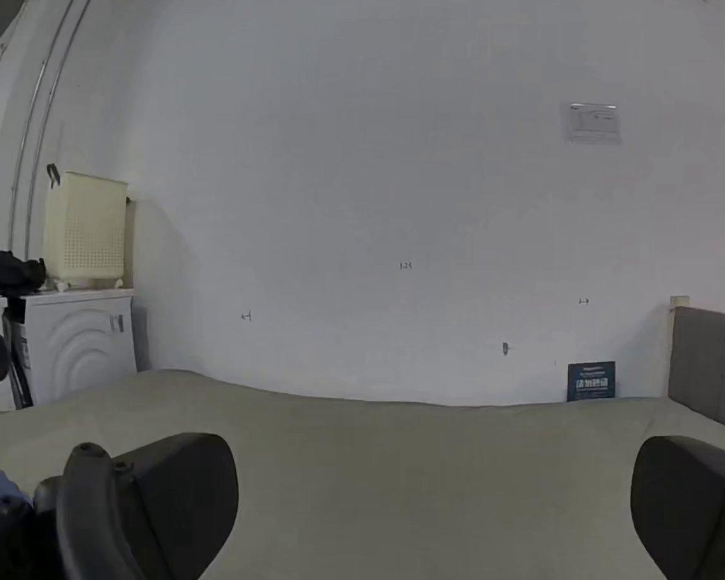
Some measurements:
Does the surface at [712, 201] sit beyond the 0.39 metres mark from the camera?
yes
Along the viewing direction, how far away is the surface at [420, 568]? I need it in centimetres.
43.4 centimetres
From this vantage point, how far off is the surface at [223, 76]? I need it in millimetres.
1454 millimetres
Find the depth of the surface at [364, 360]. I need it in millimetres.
1285 millimetres
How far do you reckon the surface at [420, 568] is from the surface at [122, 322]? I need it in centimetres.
154.5 centimetres
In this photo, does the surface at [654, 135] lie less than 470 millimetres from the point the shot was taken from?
no
